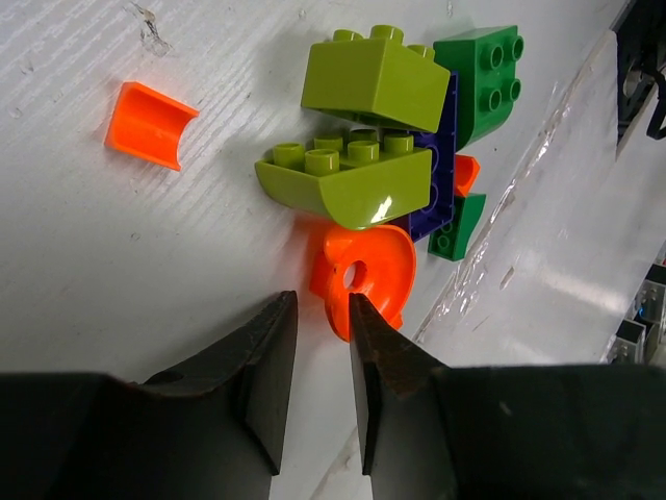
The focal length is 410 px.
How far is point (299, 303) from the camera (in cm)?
15.5
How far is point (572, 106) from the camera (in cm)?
26.6
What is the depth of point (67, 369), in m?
0.11
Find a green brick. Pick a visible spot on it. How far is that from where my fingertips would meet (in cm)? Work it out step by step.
Where the fingertips would meet: pixel (319, 300), depth ≈ 14.9 cm
Green brick: pixel (378, 82), depth ≈ 10.7 cm
Forward = object depth - fingertip depth = 10.7 - 14.9 = -4.2 cm
Right of the fingertips ≈ 1.7 cm
Down from the fingertips ≈ -6.2 cm
Distance = √(forward² + right² + down²) = √((-4.2)² + 1.7² + (-6.2)²) = 7.7 cm
